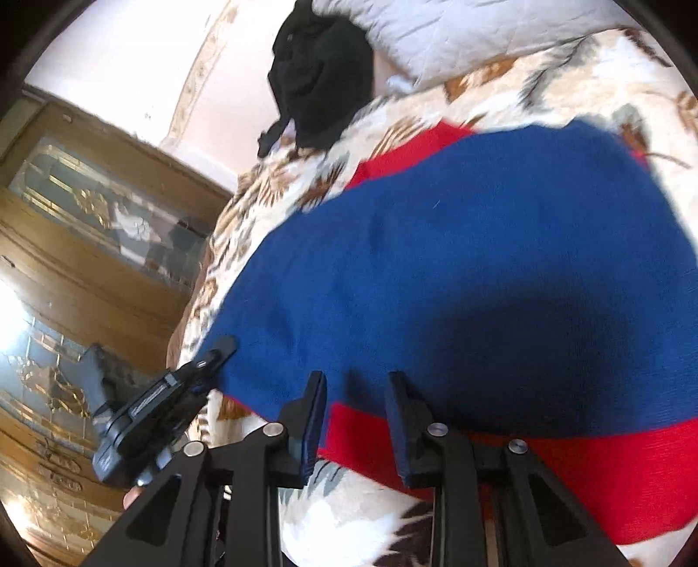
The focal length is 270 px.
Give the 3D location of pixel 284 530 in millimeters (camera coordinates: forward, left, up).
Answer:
(165, 60, -191)

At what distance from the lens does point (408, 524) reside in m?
0.107

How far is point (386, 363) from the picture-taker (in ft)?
0.450

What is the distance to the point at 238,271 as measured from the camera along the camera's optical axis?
1.632 feet

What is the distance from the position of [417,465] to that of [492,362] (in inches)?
2.37

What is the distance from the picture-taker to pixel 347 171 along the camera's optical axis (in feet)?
1.158

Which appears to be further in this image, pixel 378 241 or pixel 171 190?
pixel 171 190

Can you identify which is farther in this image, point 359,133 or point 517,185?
point 359,133

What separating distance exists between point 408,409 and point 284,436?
0.044 metres

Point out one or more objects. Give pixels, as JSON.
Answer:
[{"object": "grey quilted pillow", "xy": [458, 34]}, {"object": "patterned blanket", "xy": [306, 184]}]

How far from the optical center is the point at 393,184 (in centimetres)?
21.3

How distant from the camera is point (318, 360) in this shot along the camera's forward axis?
16.6cm

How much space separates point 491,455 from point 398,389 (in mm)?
47

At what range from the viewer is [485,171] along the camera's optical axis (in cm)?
14.9

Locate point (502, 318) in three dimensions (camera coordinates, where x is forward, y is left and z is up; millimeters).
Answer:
(108, -67, -5)

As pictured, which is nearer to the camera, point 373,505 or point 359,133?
point 373,505

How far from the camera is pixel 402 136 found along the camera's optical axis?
0.956ft

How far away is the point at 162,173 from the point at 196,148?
0.221 metres
